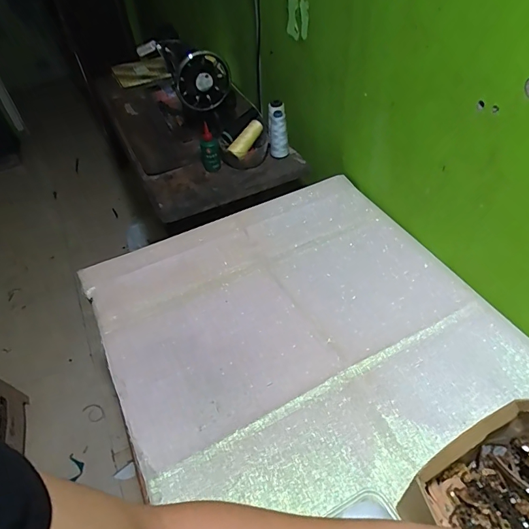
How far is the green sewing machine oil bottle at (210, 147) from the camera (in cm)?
98.9
